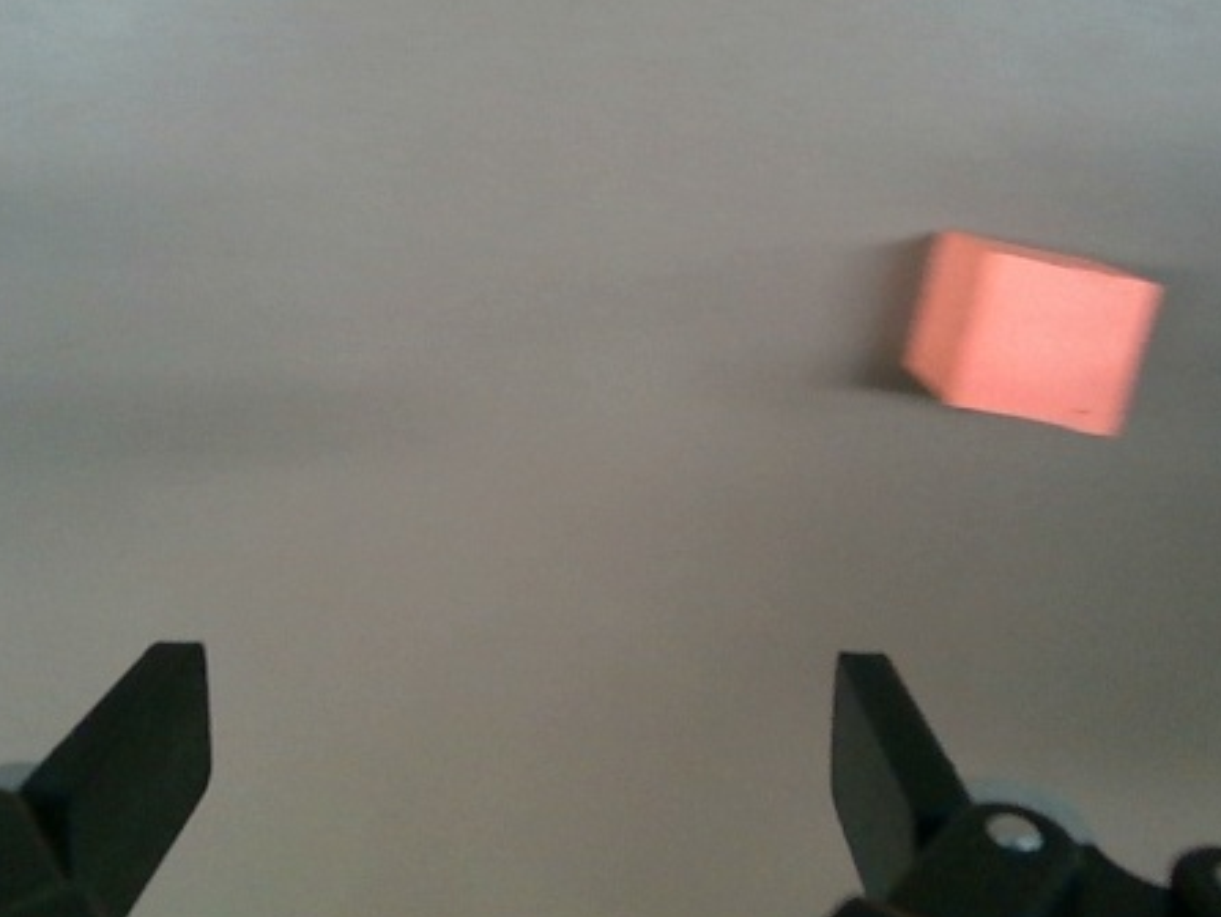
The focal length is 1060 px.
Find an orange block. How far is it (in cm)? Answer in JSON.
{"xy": [1022, 332], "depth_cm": 38.5}
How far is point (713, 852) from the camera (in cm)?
50.0
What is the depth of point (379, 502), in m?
0.466
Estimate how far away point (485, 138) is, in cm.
43.0
